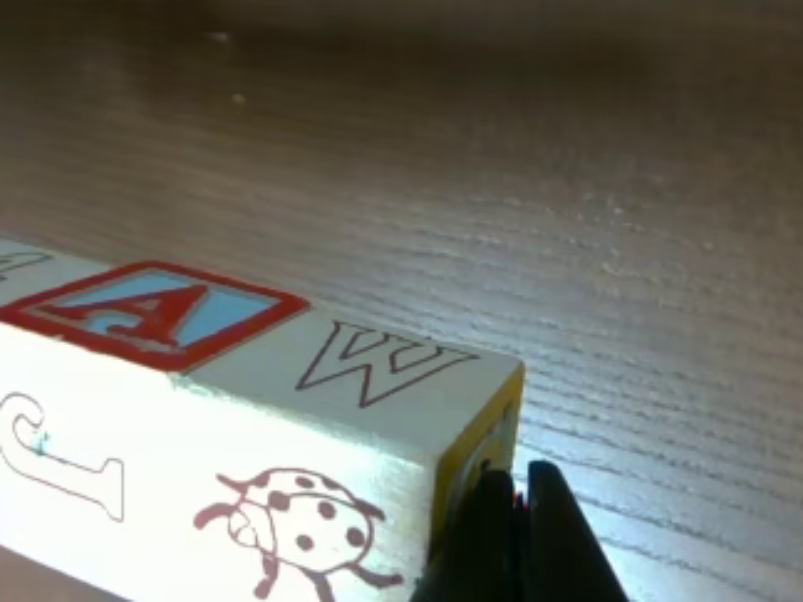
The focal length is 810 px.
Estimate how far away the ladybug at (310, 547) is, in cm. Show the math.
True span ≈ 2.0 cm
Opposite edges: (228, 503), (385, 587)
Apparent span = √((385 - 228)² + (587 - 503)²) = 178 px
Distance from the camera = focal length · true span / apparent span = 810 · 2.0 / 178 = 9.1 cm
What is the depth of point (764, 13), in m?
0.182
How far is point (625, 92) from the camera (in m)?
0.191
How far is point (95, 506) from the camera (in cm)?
9.4
